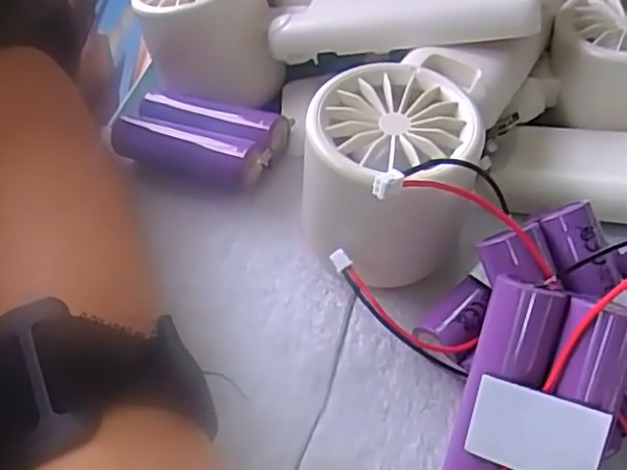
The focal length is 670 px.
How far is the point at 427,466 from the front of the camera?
0.635ft

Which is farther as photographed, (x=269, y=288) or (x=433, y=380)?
(x=269, y=288)

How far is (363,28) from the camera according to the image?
255mm

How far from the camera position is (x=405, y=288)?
231 mm

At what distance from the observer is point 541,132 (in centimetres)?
26.6

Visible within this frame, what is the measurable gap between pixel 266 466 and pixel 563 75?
0.18 metres

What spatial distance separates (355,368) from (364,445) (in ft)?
0.08

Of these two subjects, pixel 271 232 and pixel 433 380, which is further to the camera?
pixel 271 232

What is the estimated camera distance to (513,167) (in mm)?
253

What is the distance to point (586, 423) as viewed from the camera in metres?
0.16

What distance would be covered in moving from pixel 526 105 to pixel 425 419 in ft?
0.44

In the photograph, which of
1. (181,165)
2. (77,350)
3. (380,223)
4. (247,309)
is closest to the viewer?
(77,350)

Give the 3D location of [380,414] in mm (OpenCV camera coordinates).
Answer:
(20, 55, 203)

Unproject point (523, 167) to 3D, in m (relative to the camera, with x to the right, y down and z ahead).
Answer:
(0.079, -0.025, 0.252)

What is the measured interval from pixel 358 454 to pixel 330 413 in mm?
15

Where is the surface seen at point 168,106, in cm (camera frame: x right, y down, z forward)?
(-6.1, -5.5, 28.3)

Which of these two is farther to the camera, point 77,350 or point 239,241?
point 239,241

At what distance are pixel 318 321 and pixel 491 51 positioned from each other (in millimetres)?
116

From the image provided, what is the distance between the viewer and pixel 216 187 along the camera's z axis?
26.2cm

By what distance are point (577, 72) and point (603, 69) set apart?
0.01 meters

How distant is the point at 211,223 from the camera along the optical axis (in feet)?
0.83

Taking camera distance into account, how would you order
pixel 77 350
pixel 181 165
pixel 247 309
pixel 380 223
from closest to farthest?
1. pixel 77 350
2. pixel 380 223
3. pixel 247 309
4. pixel 181 165

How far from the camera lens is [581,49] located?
24.9cm
